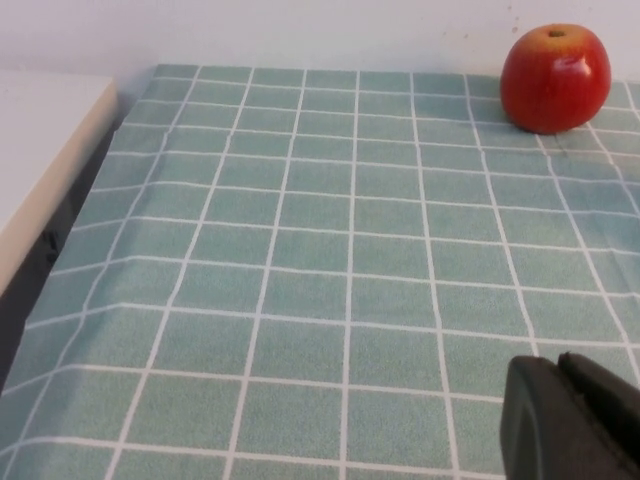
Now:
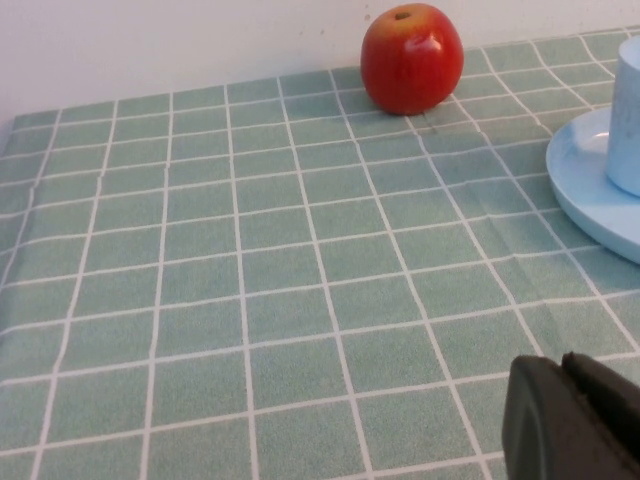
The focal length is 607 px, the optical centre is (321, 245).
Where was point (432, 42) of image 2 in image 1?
[583, 65]
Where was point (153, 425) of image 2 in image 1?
[252, 375]
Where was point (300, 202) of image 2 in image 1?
[417, 197]
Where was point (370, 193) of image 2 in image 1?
[489, 203]
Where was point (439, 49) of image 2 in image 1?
[588, 73]
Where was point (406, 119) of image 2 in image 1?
[536, 137]
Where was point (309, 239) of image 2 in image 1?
[421, 234]
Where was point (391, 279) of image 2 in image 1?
[501, 291]
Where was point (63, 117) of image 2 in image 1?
[202, 74]
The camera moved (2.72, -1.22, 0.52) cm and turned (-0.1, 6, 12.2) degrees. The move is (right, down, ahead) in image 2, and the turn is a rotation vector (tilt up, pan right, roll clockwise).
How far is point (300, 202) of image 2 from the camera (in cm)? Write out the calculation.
Same point in image 1: (417, 197)
Lens distortion: small
Without the rotation = (417, 197) rotated by (0.1, -6, -12.2) degrees = (341, 184)
Disparity in x = 341 - 300 = 41 px
Pixels from centre = 341 - 321 = 20 px
Depth = (focal length × move right - pixels from centre × move ahead) / disparity = (607 × 2.72 - 20 × 0.52) / 41 = (1651.04 - 10.4) / 41 = 1640.64 / 41 = 40.0 cm
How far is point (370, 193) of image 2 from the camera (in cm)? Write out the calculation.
Same point in image 1: (489, 203)
Lens distortion: small
Without the rotation = (489, 203) rotated by (0.1, -6, -12.2) degrees = (410, 176)
Disparity in x = 410 - 370 = 40 px
Pixels from centre = 410 - 321 = 89 px
Depth = (focal length × move right - pixels from centre × move ahead) / disparity = (607 × 2.72 - 89 × 0.52) / 40 = (1651.04 - 46.28) / 40 = 1604.76 / 40 = 40.1 cm
